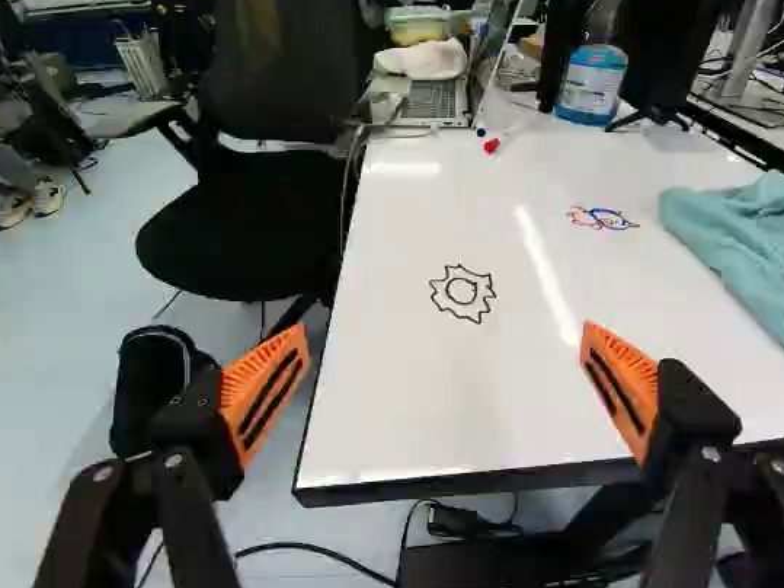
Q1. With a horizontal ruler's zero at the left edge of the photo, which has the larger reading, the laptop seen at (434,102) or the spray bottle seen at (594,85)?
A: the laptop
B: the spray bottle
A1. B

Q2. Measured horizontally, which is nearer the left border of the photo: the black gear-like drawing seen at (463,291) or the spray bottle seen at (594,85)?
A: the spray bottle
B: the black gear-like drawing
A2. B

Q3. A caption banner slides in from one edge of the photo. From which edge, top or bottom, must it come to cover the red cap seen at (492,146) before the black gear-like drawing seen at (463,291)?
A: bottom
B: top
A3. B

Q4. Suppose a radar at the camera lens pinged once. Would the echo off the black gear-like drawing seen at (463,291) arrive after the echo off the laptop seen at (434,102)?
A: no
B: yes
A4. A

